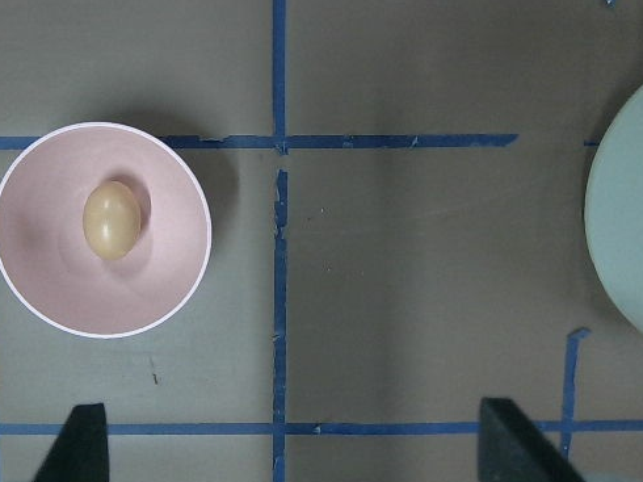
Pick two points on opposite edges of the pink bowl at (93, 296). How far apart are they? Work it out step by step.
Real size ≈ 14.9 cm
Opposite edges: (101, 122), (101, 336)
Size in the image = 336 - 122 = 214 px
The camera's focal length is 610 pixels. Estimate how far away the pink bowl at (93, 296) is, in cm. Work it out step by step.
Depth = focal length · real size / size in the image = 610 · 14.9 / 214 = 42.5 cm
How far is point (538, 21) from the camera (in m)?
0.46
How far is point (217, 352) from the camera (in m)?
0.50
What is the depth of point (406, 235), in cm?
48.5
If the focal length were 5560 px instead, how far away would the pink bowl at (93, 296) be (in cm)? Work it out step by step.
Depth = focal length · real size / size in the image = 5560 · 14.9 / 214 = 387.1 cm
